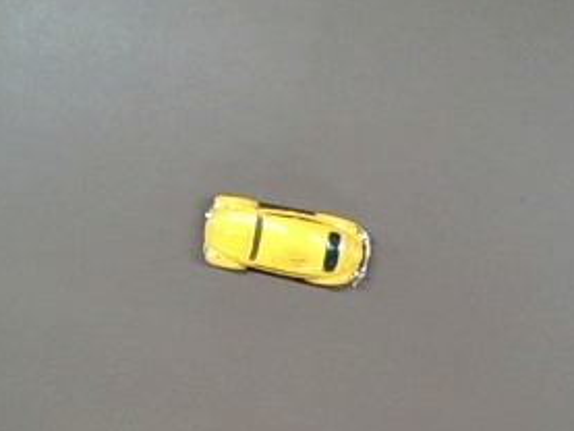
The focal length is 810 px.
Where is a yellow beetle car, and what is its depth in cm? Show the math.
Pixel: (318, 247)
Edge pixels: (205, 228), (367, 256)
Size in the image = sqrt((367 - 205)^2 + (256 - 228)^2) = 164 px
Actual size: about 10.6 cm
Distance = focal length * actual size / size in the image = 810 * 10.6 / 164 = 52.4 cm
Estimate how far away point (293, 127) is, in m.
0.540
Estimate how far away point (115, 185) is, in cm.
55.2
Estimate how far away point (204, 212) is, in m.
0.551
